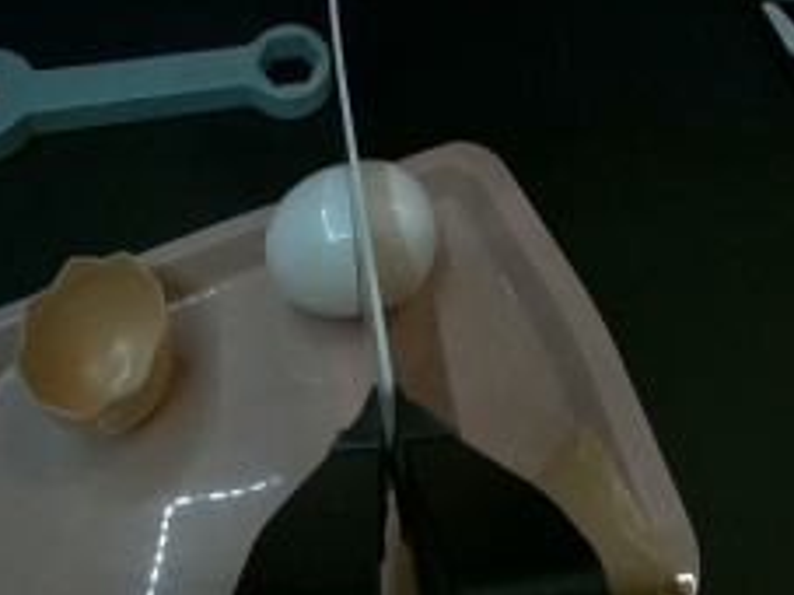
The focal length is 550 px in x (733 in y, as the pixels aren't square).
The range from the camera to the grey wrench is 21.0 cm.
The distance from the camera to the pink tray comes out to 15.7 cm.
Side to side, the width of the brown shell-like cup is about 4.2 cm.
